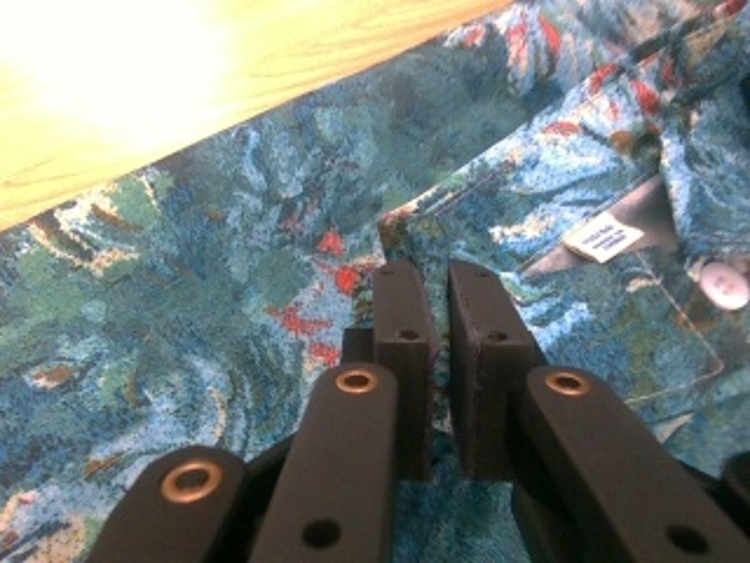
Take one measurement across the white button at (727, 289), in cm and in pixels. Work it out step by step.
True size ≈ 1.3 cm
Edges: (705, 267), (745, 307)
Size in pixels = sqrt((745 - 705)^2 + (307 - 267)^2) = 57 px
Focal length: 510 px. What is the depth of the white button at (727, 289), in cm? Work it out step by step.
Depth = focal length * true size / size in pixels = 510 * 1.3 / 57 = 11.6 cm
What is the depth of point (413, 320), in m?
0.09
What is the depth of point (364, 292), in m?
0.13
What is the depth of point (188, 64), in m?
0.20
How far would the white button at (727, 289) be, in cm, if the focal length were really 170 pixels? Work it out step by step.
Depth = focal length * true size / size in pixels = 170 * 1.3 / 57 = 3.9 cm
